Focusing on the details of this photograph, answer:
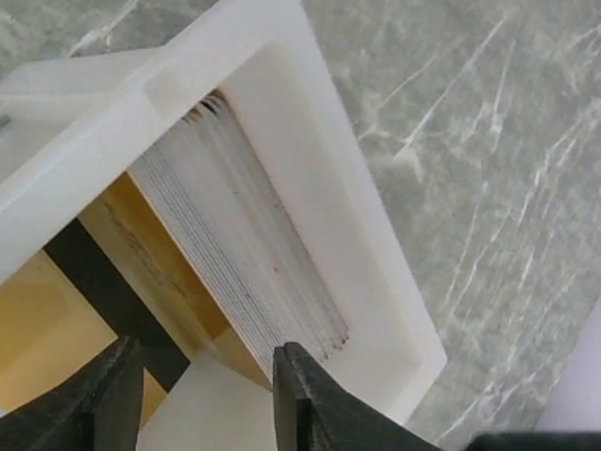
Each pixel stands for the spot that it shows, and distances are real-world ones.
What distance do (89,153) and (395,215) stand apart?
0.659ft

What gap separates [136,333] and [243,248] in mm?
49

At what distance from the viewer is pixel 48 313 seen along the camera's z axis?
15.4cm

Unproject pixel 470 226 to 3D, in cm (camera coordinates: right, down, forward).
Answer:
(8.6, 0.1, 32.9)

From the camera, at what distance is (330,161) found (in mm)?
141

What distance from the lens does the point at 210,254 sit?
0.148m

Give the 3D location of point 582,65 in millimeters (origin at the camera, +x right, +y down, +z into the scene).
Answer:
(160, -90, 380)

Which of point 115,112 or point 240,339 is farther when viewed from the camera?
point 240,339

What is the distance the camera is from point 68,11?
6.60 inches

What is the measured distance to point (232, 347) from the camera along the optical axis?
180 mm

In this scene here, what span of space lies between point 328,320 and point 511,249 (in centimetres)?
22.3

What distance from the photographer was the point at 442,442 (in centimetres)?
35.1

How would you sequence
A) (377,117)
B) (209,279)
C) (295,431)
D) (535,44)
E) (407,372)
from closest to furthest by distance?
1. (295,431)
2. (209,279)
3. (407,372)
4. (377,117)
5. (535,44)

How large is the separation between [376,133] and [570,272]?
22.6cm

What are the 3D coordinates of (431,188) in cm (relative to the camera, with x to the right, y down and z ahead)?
(6.0, -1.7, 29.9)

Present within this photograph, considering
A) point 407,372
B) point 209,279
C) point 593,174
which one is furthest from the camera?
point 593,174

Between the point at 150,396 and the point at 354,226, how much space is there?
8.5 centimetres

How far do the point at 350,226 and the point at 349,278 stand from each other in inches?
0.65

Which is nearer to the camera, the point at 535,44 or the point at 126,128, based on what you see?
the point at 126,128

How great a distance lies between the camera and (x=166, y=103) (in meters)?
0.106

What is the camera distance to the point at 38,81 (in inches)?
5.71

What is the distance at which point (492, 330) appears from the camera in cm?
36.6
